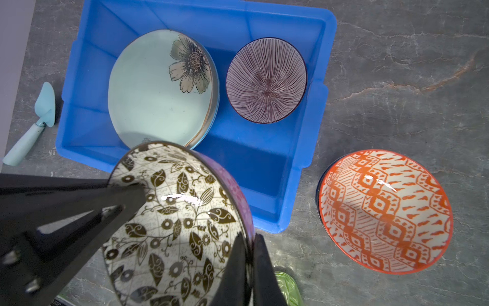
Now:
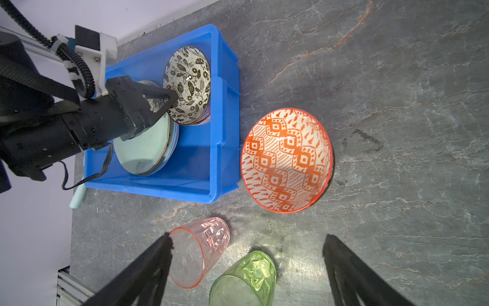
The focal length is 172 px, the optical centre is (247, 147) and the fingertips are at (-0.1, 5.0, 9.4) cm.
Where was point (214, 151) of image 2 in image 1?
[296, 175]
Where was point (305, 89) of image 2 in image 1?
[379, 123]
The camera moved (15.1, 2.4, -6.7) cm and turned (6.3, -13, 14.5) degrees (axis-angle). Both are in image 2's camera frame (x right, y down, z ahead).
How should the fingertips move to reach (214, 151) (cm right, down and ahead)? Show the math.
Match in image 1: (296, 175)
Lens distortion: small
Without the rotation = (296, 175) rotated by (-6.3, 13, -14.5) degrees = (352, 178)
Disparity in x = 352 − 214 = 138 px
Pixels from centre = 352 − 247 = 105 px
Depth = (focal length × move right − pixels from centre × move ahead) / disparity = (172 × 15.1 − 105 × (-6.7)) / 138 = (2597.2 − (-703.5)) / 138 = 3300.7 / 138 = 23.9 cm
Right of the camera = (x − centre x) × depth / focal length = (214 − 247) × 23.9 / 172 = -4.6 cm
Down from the camera = (y − centre y) × depth / focal length = (151 − 147) × 23.9 / 172 = 0.6 cm
From the fingertips = (right, down, depth) − fingertips = (-4.6, 0.6, 23.9) − (-0.1, 5.0, 9.4) = (-4.5, -4.4, 14.5) cm
Would closing now pinch that exact spot? no
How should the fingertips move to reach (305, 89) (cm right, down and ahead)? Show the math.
Match in image 1: (379, 123)
Lens distortion: small
Without the rotation = (379, 123) rotated by (-6.3, 13, -14.5) degrees = (440, 94)
Disparity in x = 440 − 305 = 135 px
Pixels from centre = 440 − 247 = 193 px
Depth = (focal length × move right − pixels from centre × move ahead) / disparity = (172 × 15.1 − 193 × (-6.7)) / 135 = (2597.2 − (-1293.1)) / 135 = 3890.3 / 135 = 28.8 cm
Right of the camera ≈ 9.8 cm
Down from the camera ≈ -9.0 cm
From the fingertips = (right, down, depth) − fingertips = (9.8, -9.0, 28.8) − (-0.1, 5.0, 9.4) = (9.9, -14.0, 19.4) cm
Would closing now pinch that exact spot? no
